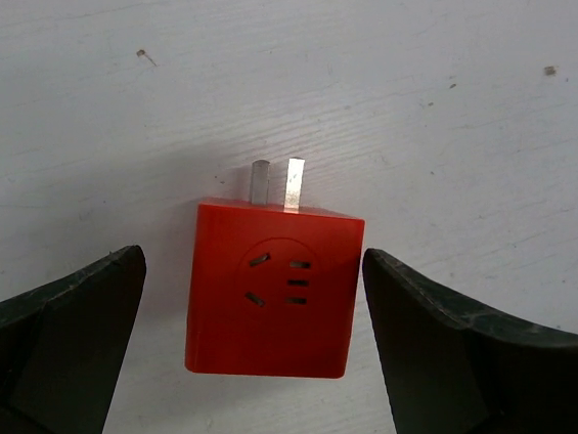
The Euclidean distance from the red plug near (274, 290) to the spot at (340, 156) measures 8.8cm.
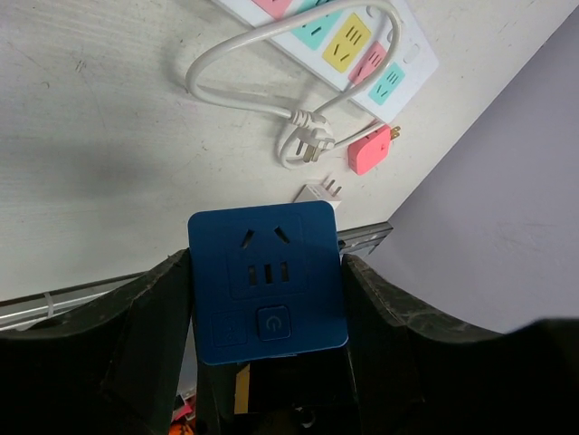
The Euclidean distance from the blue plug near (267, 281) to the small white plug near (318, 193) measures 30.7cm.
